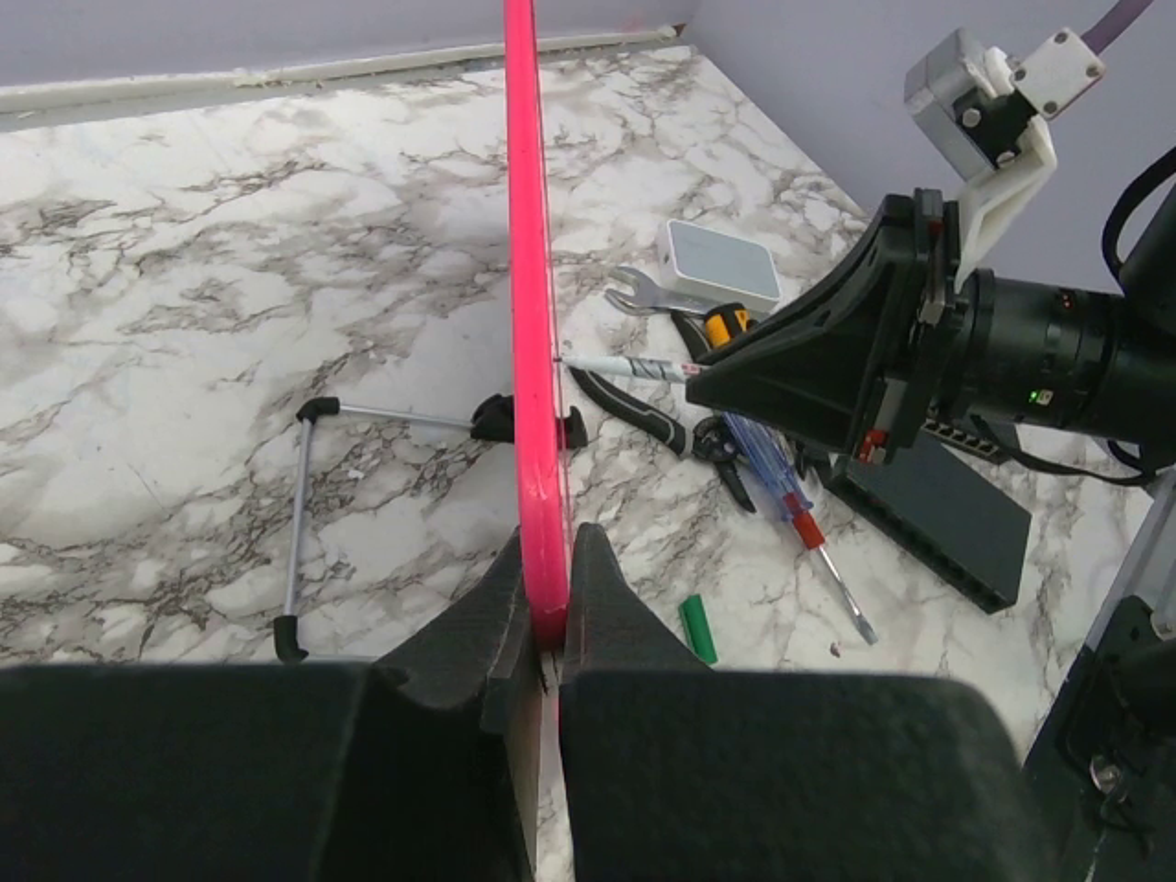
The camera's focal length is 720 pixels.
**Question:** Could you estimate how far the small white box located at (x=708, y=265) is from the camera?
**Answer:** It's 59.5 centimeters away.

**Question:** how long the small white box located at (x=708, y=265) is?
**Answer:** I'd guess 10.9 centimeters.

